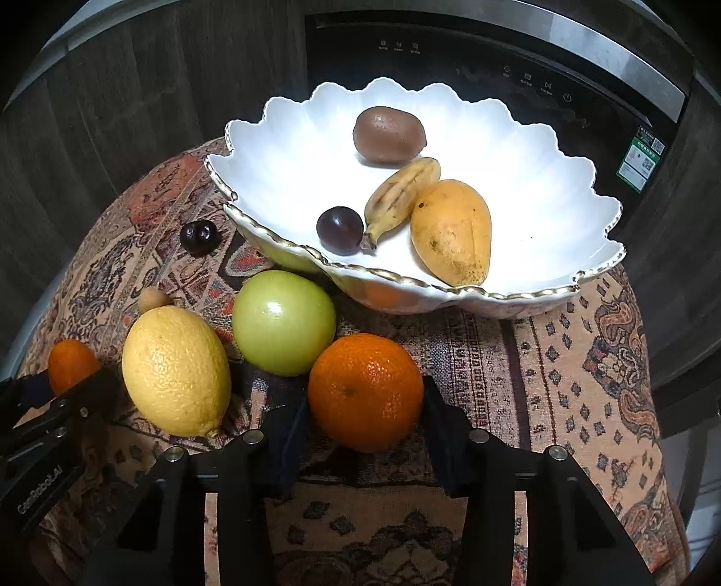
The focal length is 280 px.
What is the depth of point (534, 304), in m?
0.085
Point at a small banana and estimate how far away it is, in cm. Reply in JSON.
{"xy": [389, 206], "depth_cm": 15.6}
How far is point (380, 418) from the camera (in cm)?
9.3
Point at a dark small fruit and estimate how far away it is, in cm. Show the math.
Pixel: (339, 226)
Endpoints: (317, 222), (362, 237)
Apparent size = sqrt((362 - 317)**2 + (237 - 222)**2) = 47 px
Physical size ~ 2.7 cm
Distance = focal length * physical size / apparent size = 280 * 2.7 / 47 = 16.1 cm
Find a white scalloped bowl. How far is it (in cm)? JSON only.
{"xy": [291, 165], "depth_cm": 19.7}
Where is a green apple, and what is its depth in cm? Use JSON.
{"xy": [284, 316], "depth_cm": 10.7}
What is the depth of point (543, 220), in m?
0.173
